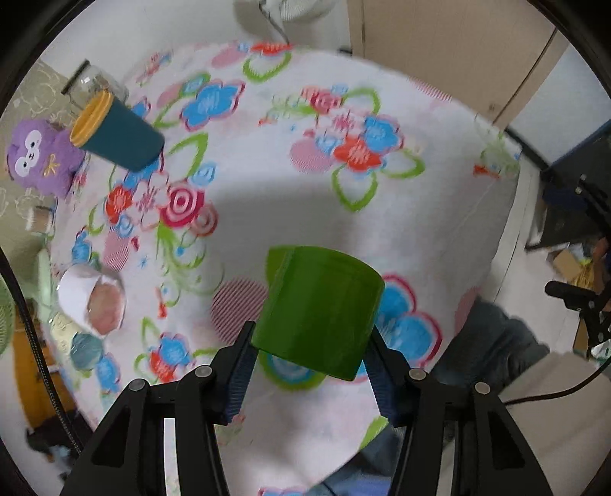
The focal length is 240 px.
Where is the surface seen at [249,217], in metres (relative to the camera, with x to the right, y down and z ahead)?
(-0.047, -0.039, 0.181)

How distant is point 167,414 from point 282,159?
0.617ft

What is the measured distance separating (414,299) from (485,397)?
0.104m

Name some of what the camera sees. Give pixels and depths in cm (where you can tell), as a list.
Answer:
- green cup [318,311]: 8.5 cm
- white cup [91,301]
- glass jar [86,82]
- purple plush toy [36,158]
- pale cup [84,343]
- flowered tablecloth [438,214]: 15.6 cm

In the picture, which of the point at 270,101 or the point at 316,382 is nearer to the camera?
the point at 316,382

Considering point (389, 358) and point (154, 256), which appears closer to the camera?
point (389, 358)

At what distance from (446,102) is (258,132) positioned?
188mm

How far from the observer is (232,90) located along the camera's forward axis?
0.653 feet

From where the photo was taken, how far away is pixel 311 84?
0.183 metres

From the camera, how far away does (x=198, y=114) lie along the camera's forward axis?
0.204 metres

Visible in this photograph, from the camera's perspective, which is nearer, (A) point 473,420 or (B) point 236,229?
(A) point 473,420

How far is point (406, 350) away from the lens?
15.4 centimetres

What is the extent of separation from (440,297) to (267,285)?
0.130m

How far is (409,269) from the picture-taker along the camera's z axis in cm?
15.8

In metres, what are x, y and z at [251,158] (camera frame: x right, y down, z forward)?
(-0.049, -0.094, 0.185)

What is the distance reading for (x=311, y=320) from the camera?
0.275 feet

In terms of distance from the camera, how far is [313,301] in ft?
0.283

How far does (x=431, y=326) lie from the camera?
15.2 cm
